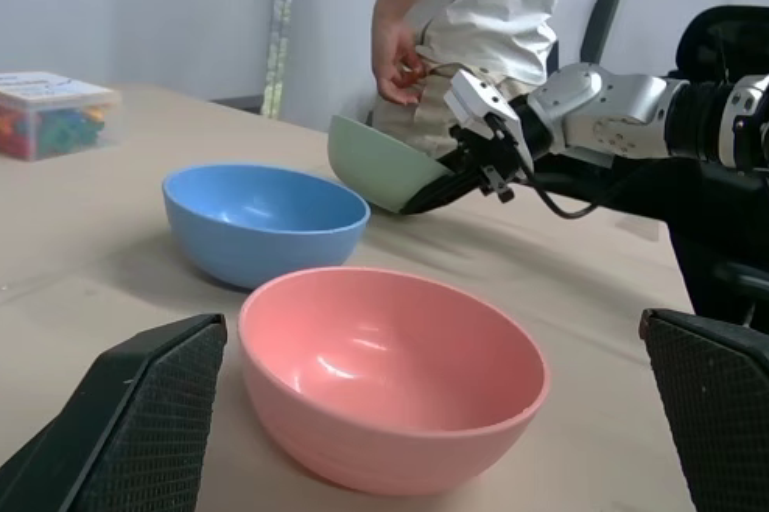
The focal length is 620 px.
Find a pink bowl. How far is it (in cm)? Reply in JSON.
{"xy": [389, 382], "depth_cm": 31.1}
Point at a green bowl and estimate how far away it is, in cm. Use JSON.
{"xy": [380, 167], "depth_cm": 54.0}
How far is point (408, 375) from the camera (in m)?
0.311
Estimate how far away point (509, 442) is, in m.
0.229
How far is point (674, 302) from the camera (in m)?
0.500
